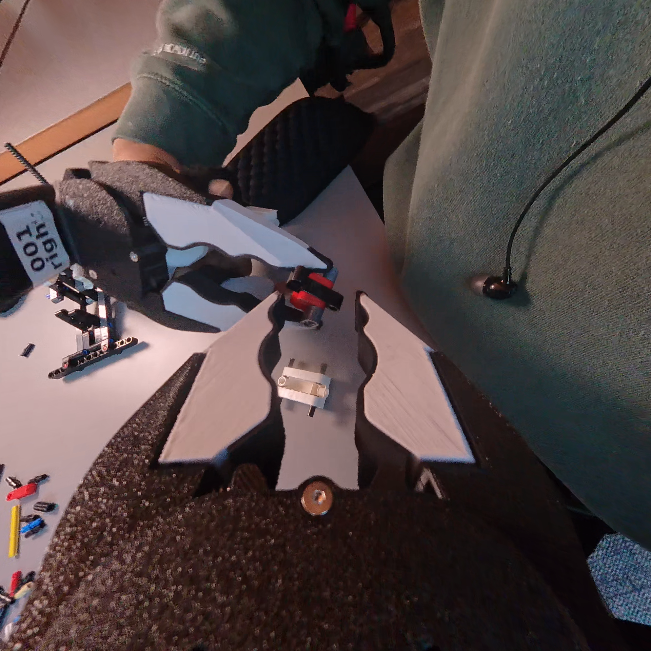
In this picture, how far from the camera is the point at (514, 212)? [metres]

0.115 m.

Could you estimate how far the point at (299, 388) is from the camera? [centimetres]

21.9 cm.

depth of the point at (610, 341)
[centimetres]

10.0 cm.

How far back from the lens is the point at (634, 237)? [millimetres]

87 mm.

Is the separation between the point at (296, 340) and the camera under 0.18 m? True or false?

False.

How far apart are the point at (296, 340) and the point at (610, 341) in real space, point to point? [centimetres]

19.2 cm.

